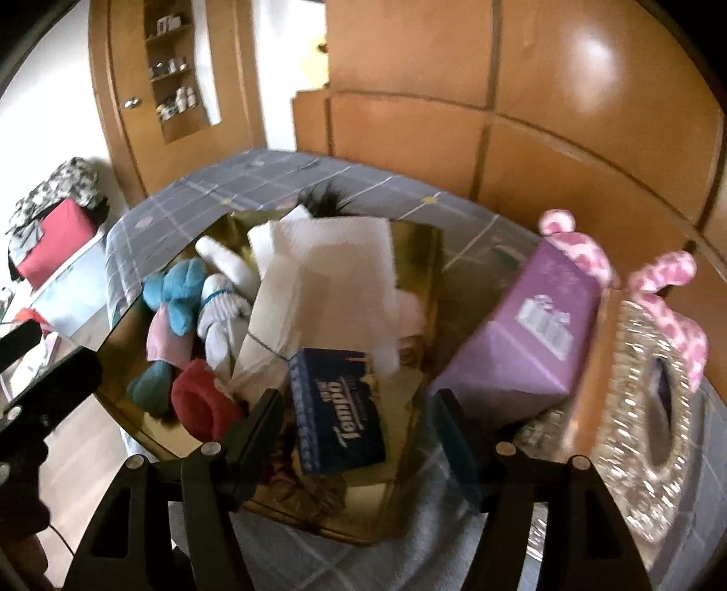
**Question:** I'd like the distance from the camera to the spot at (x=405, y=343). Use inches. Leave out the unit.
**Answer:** 7.7

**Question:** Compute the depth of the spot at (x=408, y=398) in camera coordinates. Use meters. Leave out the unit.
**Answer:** 0.175

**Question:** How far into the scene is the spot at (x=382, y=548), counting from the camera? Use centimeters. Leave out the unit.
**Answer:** 13.1

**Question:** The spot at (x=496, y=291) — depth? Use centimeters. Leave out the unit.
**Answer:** 26.6

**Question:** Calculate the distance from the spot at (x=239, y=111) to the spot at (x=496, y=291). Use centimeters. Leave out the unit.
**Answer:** 189.8

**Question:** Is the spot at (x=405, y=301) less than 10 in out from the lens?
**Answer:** Yes.

